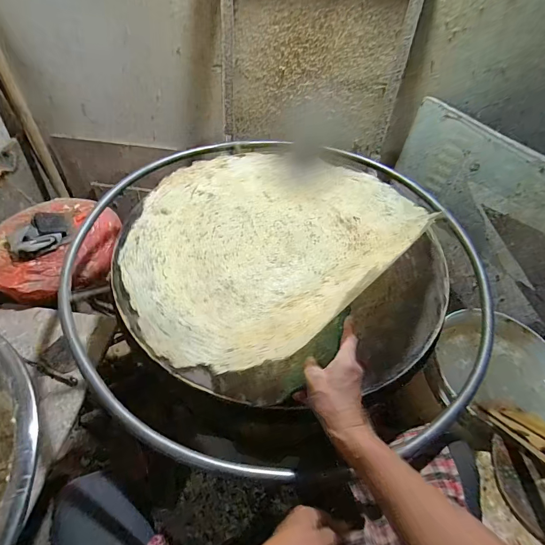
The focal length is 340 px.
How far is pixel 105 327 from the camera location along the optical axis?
2.641 feet

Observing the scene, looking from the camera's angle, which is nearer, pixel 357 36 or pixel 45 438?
pixel 45 438

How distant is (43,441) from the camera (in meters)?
0.627

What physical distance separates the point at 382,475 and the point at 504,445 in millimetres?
394

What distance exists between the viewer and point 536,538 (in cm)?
54.1

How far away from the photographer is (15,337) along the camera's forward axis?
0.744 metres

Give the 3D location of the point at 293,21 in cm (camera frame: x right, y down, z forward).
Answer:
(5.1, -61.9, 84.6)

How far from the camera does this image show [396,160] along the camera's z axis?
1.066 metres

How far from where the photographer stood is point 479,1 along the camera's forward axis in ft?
2.593

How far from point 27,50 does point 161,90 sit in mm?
388

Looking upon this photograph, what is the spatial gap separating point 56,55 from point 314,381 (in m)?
1.173

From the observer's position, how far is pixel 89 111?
109.5 cm

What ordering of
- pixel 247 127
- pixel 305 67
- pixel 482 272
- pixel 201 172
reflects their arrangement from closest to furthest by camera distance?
pixel 482 272 < pixel 201 172 < pixel 305 67 < pixel 247 127

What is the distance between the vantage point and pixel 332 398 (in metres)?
0.412

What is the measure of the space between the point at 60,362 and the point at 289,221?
1.880 ft

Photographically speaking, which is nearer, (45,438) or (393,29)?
(45,438)

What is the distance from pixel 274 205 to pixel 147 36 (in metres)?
0.630

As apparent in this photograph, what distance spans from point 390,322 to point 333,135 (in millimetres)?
695

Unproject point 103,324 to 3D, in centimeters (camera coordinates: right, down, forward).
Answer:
(-39.7, 12.1, 80.7)

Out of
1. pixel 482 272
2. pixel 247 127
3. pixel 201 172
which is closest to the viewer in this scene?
pixel 482 272

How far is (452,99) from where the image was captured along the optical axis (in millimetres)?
957

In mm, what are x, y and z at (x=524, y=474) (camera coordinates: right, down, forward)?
(428, 342, 581)
